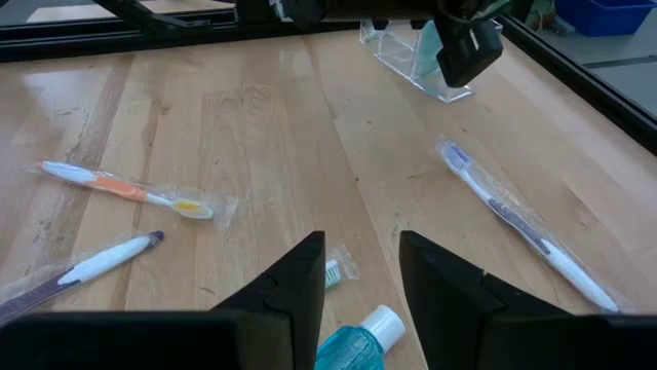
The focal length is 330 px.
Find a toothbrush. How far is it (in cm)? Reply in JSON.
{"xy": [99, 180], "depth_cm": 29.2}
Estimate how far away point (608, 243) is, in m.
0.26
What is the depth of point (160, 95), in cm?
39.2
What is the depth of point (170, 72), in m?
0.43
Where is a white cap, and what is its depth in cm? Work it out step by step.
Pixel: (384, 324)
Endpoints: (372, 313), (397, 340)
Size in the image = √((397 − 372)² + (340 − 313)²) = 37 px
True size ≈ 2.1 cm
Distance from the camera = focal length × true size / size in the image = 330 × 2.1 / 37 = 18.7 cm
